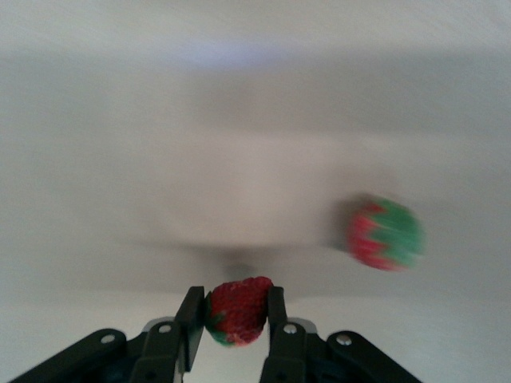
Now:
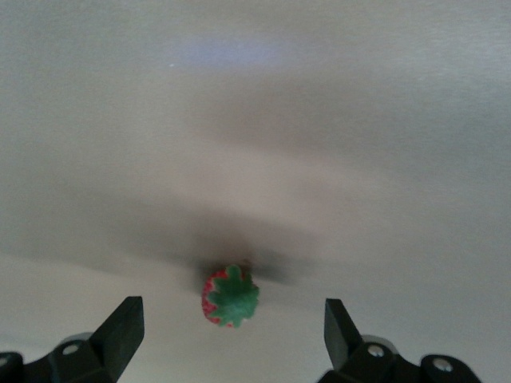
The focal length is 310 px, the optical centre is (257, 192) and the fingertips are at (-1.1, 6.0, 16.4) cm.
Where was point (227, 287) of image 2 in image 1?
[390, 220]
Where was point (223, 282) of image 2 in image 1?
[382, 214]
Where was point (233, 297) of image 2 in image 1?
[399, 228]
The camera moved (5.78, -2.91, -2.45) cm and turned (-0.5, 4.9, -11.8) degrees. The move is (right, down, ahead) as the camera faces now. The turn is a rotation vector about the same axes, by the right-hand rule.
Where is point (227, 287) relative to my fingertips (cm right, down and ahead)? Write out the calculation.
In image 1: (390, 220)
Lens distortion: small
With the camera's turn undone = (390, 220) rotated by (0.5, -4.9, 11.8) degrees = (352, 240)
Disparity in x = 352 - 227 = 125 px
Pixels from centre = 352 - 257 = 95 px
Depth = (focal length * move right - pixels from centre * move ahead) / disparity = (310 * 5.78 - 95 * (-2.45)) / 125 = (1791.8 - (-232.75)) / 125 = 2024.55 / 125 = 16.2 cm
Right of the camera = (x - centre x) * depth / focal length = (227 - 257) * 16.2 / 310 = -1.6 cm
Down from the camera = (y - centre y) * depth / focal length = (287 - 192) * 16.2 / 310 = 5.0 cm
From the fingertips = (right, down, depth) - fingertips = (-1.6, 5.0, 16.2) - (-1.1, 6.0, 16.4) = (-0.5, -1.0, -0.2) cm
Between the fingers? maybe
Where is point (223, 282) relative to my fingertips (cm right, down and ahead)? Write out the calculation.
In image 1: (382, 214)
Lens distortion: small
With the camera's turn undone = (382, 214) rotated by (0.5, -4.9, 11.8) degrees = (346, 232)
Disparity in x = 346 - 223 = 123 px
Pixels from centre = 346 - 257 = 89 px
Depth = (focal length * move right - pixels from centre * move ahead) / disparity = (310 * 5.78 - 89 * (-2.45)) / 123 = (1791.8 - (-218.05)) / 123 = 2009.85 / 123 = 16.3 cm
Right of the camera = (x - centre x) * depth / focal length = (223 - 257) * 16.3 / 310 = -1.8 cm
Down from the camera = (y - centre y) * depth / focal length = (282 - 192) * 16.3 / 310 = 4.7 cm
From the fingertips = (right, down, depth) - fingertips = (-1.8, 4.7, 16.3) - (-1.1, 6.0, 16.4) = (-0.7, -1.3, -0.1) cm
Between the fingers? maybe
